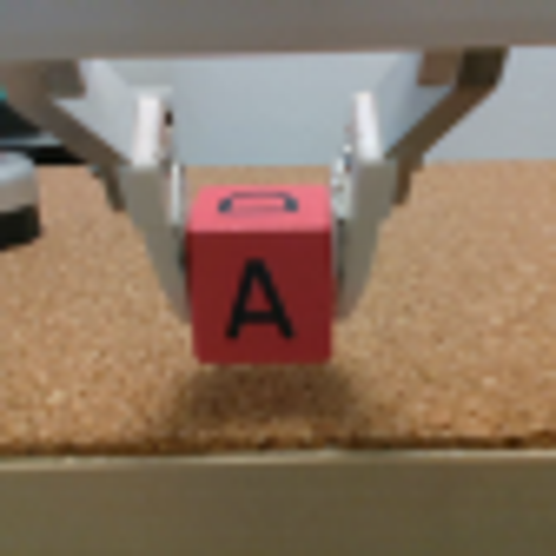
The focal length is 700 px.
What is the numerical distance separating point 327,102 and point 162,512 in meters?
0.906

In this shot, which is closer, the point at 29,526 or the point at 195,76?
the point at 29,526

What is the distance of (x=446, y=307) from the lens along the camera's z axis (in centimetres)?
24.0

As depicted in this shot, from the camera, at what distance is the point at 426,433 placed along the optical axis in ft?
0.547

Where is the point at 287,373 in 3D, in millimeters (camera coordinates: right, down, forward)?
(1, 27, 194)

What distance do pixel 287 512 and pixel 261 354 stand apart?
41 mm

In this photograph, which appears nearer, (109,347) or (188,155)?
(109,347)

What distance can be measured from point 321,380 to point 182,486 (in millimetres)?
47

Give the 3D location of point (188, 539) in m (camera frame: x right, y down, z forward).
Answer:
(-0.023, 0.063, 0.169)

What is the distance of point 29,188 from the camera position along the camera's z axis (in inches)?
12.96

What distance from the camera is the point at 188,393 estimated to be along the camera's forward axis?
184 millimetres

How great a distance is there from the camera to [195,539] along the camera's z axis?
16.9 cm

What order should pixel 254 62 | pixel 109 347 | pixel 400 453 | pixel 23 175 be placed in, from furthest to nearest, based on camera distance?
1. pixel 254 62
2. pixel 23 175
3. pixel 109 347
4. pixel 400 453

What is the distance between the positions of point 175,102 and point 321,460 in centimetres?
98.9

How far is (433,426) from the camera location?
0.554 feet

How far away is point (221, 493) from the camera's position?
165 mm

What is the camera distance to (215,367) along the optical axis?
0.650 ft

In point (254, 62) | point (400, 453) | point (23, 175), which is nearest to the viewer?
point (400, 453)

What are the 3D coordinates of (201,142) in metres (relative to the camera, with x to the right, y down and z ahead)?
(-0.129, -0.214, 1.086)

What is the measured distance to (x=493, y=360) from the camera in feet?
0.662

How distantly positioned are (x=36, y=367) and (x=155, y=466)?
0.185 feet

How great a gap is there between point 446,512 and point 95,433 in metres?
0.086

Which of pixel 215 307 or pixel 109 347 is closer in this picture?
pixel 215 307
